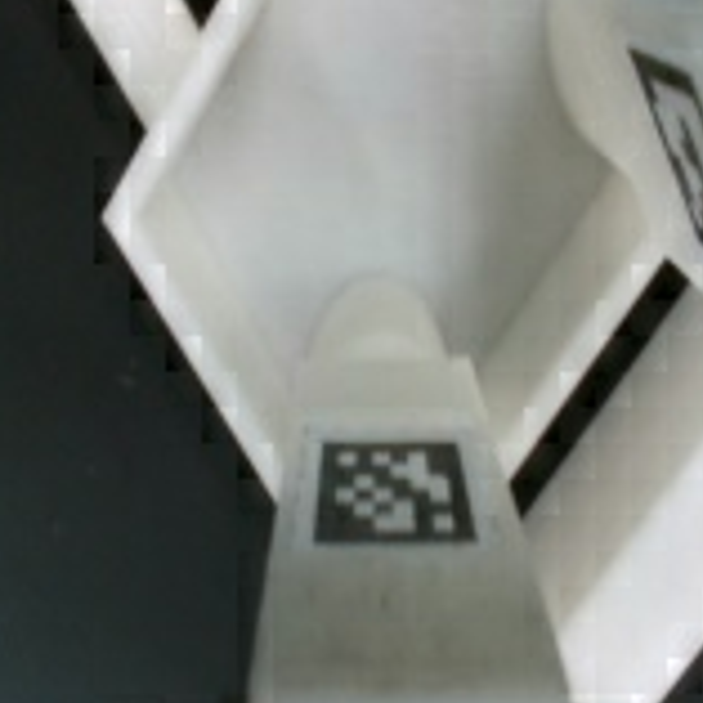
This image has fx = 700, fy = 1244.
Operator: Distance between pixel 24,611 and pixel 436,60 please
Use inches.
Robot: 4.7 inches
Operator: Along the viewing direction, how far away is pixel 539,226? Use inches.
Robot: 6.0 inches
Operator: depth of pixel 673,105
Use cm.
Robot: 9.3 centimetres
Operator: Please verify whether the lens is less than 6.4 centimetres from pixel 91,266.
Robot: nope
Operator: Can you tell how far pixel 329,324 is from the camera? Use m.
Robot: 0.149 metres
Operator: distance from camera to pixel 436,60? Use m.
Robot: 0.146 metres
